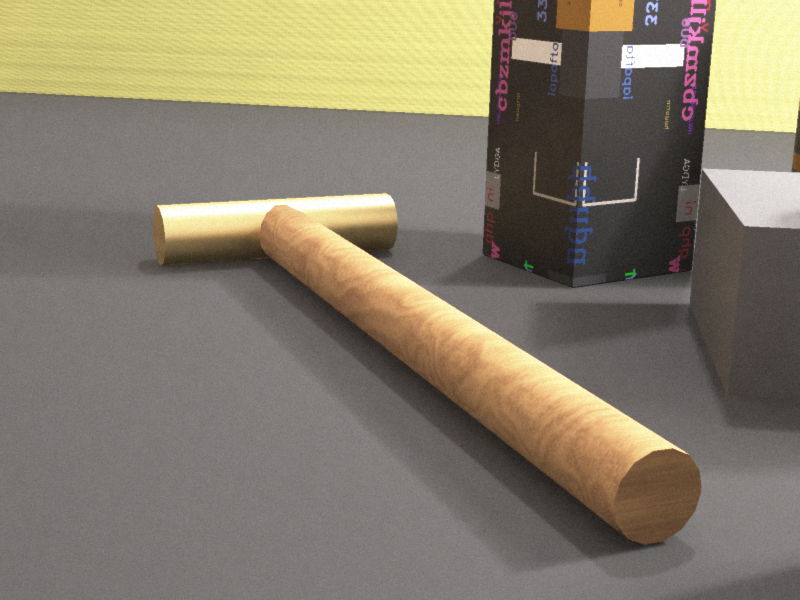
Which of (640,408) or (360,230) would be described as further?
(360,230)

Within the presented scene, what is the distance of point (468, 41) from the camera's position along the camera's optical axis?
1.087 meters

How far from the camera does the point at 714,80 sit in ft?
3.453

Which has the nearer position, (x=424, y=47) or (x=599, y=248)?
(x=599, y=248)

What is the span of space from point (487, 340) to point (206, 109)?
77.4 cm

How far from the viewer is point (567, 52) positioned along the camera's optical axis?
0.517 m

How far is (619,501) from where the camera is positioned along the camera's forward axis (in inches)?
11.50

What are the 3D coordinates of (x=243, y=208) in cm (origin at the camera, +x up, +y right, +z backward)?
(4.1, -7.1, -55.7)

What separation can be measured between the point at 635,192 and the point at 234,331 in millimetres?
191

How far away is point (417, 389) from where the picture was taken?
0.404 meters

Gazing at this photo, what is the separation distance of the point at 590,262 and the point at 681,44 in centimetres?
10.1

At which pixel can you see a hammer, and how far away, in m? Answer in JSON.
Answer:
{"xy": [449, 351], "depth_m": 0.378}

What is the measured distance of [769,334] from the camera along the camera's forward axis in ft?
1.311

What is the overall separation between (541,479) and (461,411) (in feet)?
0.178

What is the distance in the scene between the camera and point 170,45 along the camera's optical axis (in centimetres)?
114.6

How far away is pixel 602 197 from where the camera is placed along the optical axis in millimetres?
529

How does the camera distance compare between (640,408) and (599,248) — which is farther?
(599,248)

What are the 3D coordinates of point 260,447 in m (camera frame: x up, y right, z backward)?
(-0.042, -0.040, -0.354)
